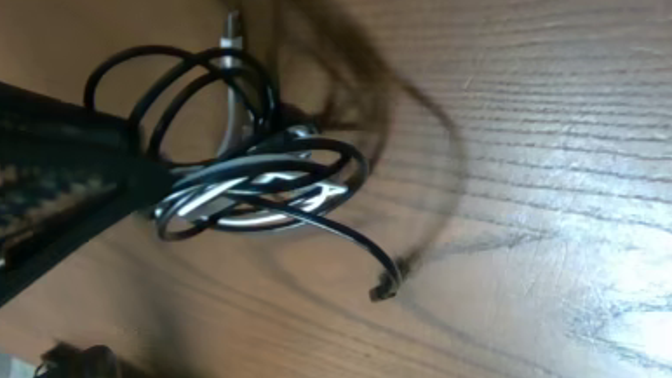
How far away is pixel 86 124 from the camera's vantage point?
217 mm

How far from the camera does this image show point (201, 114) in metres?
0.330

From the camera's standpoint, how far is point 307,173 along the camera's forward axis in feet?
0.828

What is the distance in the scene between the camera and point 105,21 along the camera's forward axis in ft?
1.137

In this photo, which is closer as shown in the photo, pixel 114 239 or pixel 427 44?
pixel 427 44

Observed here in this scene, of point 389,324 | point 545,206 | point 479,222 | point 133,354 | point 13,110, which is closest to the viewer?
point 13,110

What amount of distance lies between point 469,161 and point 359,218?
0.074 meters

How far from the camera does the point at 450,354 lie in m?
0.292

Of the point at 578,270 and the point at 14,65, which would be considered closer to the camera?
the point at 578,270

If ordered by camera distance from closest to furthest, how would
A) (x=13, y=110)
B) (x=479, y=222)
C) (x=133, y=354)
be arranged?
(x=13, y=110) → (x=479, y=222) → (x=133, y=354)

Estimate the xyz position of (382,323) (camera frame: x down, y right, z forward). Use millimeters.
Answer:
(74, 26, 313)

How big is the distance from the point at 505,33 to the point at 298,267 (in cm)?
18.6

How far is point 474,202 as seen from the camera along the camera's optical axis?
9.69 inches

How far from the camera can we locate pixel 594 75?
194mm

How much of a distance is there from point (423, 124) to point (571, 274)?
9.0 centimetres

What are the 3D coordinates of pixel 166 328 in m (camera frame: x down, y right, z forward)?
(0.111, -0.134, 0.466)

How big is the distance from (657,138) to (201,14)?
0.734 feet

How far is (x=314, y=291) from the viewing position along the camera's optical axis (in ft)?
1.104

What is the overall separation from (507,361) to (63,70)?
336 millimetres

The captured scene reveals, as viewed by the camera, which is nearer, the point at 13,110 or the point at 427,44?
the point at 13,110

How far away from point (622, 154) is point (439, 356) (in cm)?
15.0

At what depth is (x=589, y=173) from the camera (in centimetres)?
21.0

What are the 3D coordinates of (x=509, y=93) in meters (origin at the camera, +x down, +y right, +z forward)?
(-0.038, 0.068, 0.216)
